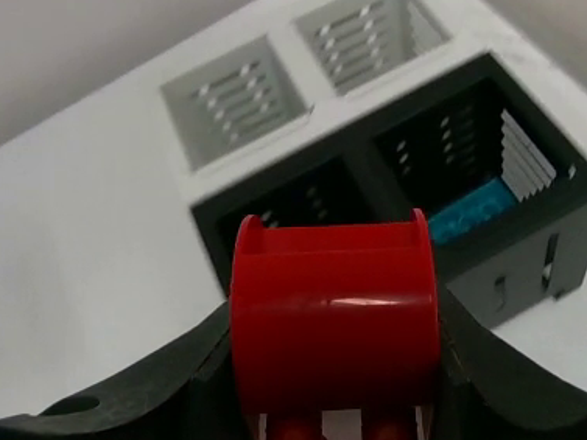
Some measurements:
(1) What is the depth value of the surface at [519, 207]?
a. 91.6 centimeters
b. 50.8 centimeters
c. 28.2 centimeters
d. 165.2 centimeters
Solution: c.
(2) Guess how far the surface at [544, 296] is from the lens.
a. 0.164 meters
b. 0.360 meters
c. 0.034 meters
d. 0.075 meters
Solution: b.
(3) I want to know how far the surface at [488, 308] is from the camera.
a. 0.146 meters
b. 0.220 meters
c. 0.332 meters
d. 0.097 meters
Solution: c.
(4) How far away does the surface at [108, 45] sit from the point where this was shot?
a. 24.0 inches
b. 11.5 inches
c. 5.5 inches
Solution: a.
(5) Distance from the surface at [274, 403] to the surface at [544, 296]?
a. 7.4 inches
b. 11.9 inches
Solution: b.
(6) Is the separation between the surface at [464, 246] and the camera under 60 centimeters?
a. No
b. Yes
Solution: b.
